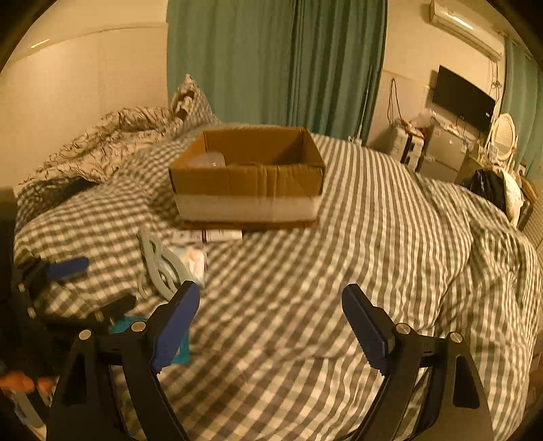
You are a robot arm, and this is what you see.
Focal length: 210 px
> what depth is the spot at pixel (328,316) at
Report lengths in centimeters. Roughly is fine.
21
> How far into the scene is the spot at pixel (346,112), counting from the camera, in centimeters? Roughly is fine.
189
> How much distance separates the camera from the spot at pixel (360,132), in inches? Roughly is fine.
76
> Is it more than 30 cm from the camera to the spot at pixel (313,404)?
No
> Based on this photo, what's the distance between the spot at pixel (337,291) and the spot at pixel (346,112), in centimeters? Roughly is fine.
222
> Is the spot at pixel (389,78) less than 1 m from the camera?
No
